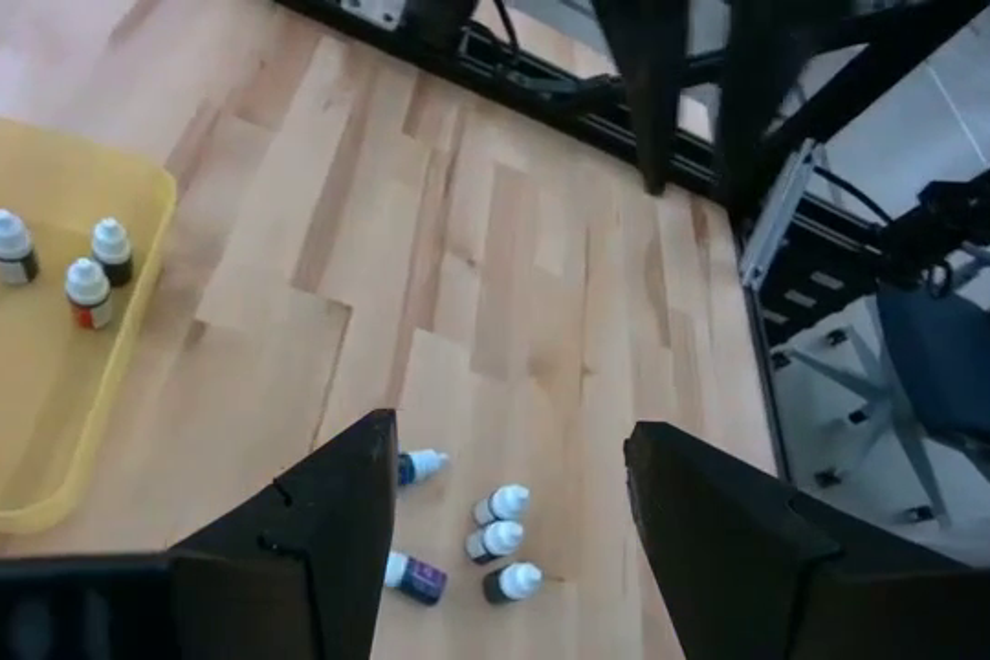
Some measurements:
Input: Estimate how far from the lens the yellow tray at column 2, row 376 is. Measure in inches. Leave out the unit.
Output: 11.5
Input: How far do I shift left or right to line up with the yellow tray? Measure in inches. Leave out the unit. Use signs: + is right.
Output: -9.5
